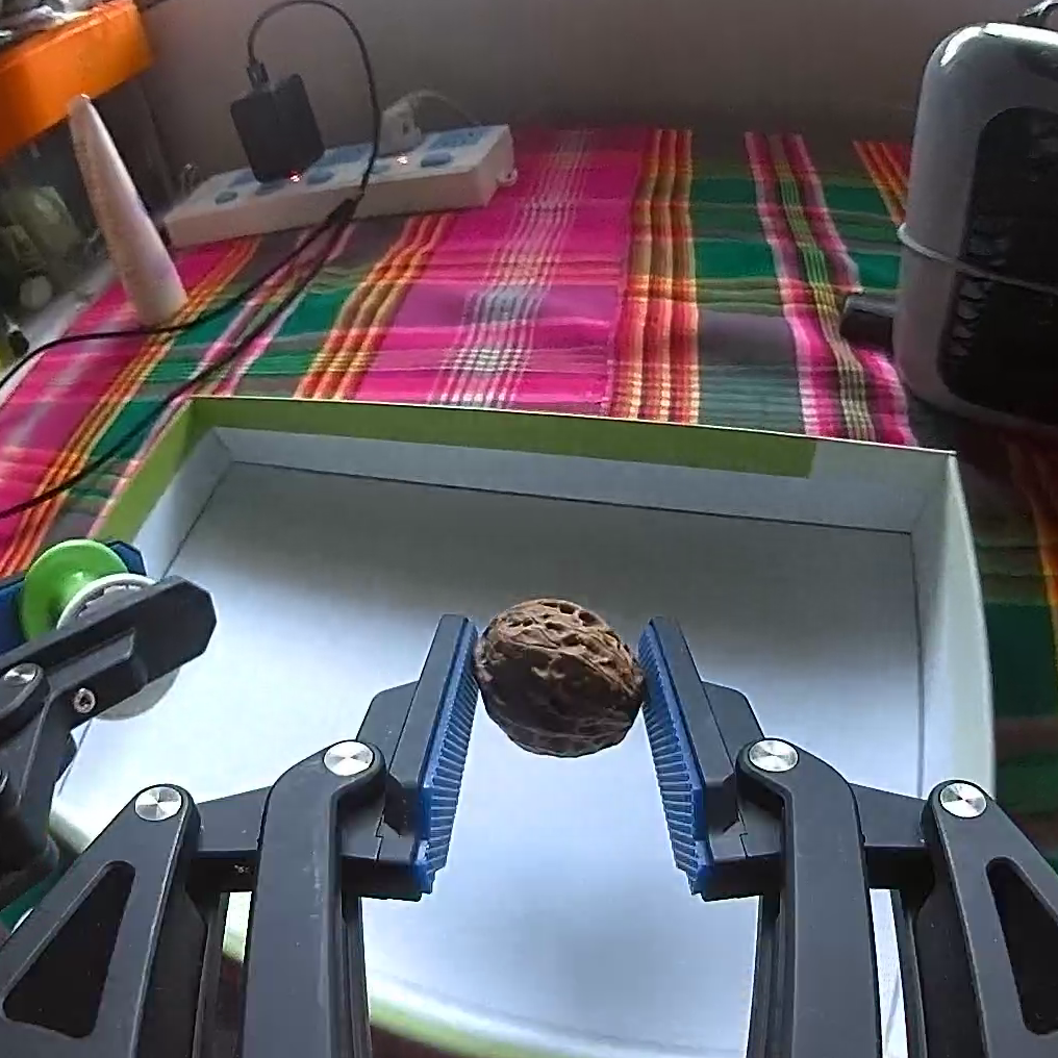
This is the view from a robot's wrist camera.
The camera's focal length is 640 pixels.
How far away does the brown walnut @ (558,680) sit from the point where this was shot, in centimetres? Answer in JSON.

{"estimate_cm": 10.2}

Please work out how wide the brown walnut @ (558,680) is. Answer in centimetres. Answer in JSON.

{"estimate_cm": 2.7}

